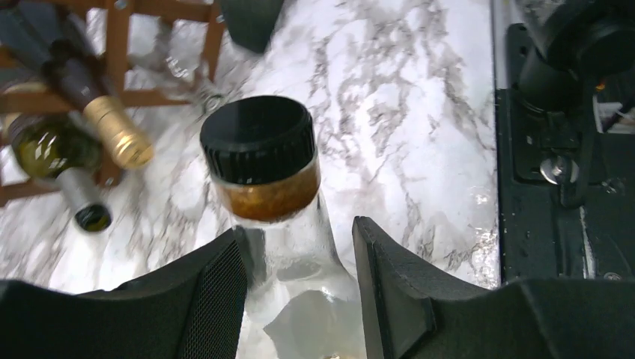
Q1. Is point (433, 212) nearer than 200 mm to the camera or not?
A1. no

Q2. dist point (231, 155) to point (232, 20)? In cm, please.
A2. 7.1 cm

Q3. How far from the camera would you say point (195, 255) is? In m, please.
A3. 0.097 m

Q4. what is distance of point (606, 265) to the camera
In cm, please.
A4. 25.5 cm

